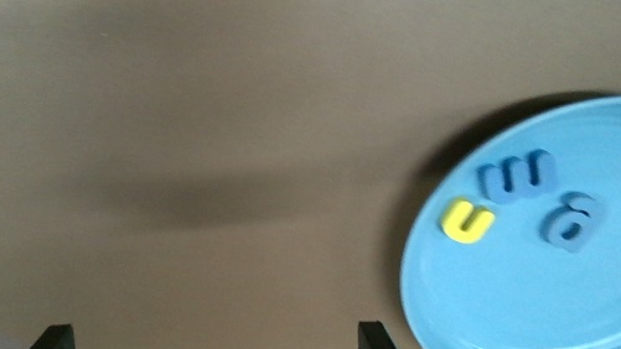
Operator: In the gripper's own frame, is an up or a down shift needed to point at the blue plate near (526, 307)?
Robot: Shift down.
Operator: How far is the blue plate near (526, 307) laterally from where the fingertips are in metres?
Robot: Close to 0.184 m right.
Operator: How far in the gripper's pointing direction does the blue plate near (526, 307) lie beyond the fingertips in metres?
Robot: 0.125 m forward.
